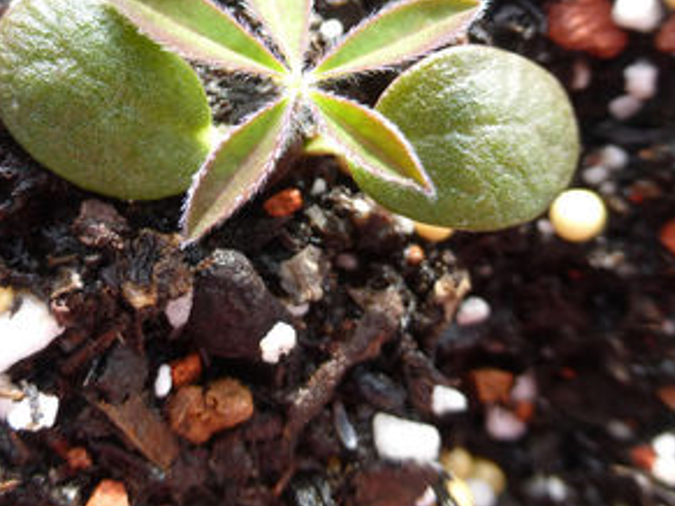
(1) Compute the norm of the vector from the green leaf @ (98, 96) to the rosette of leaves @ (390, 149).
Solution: 1.4 centimeters
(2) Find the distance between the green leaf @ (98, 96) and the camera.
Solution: 5.0 centimeters
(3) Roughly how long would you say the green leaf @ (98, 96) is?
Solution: 1.2 centimeters
